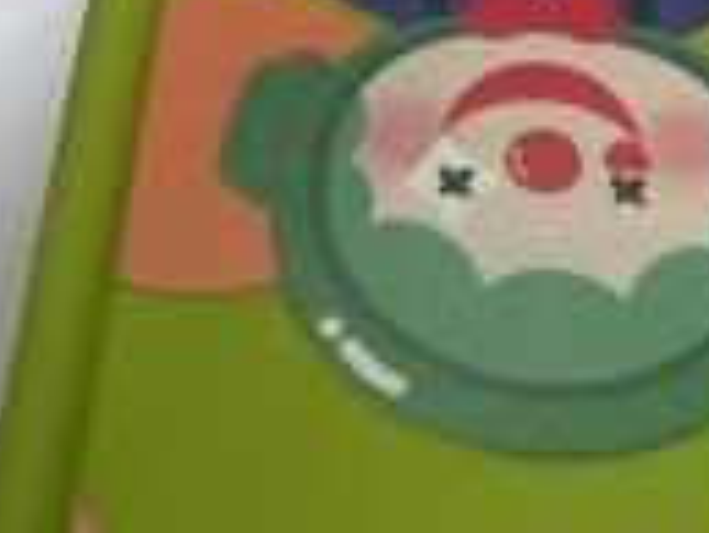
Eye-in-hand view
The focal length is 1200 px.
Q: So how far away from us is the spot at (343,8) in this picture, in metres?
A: 0.093
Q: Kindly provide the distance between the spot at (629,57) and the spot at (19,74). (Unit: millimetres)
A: 146
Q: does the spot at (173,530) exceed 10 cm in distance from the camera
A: Nope
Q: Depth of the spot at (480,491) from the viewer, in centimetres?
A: 7.2
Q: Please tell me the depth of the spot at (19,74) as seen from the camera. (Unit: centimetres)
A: 21.2
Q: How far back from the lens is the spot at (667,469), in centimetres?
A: 7.2
